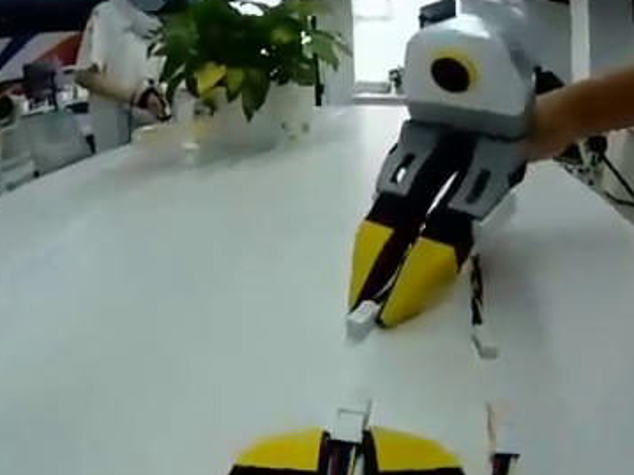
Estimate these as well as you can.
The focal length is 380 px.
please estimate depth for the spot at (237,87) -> 0.588 m
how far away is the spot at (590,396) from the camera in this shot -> 0.119 m
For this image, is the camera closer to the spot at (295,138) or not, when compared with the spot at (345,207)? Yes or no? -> No
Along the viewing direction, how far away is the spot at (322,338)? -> 0.182 m
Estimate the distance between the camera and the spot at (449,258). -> 0.176 m
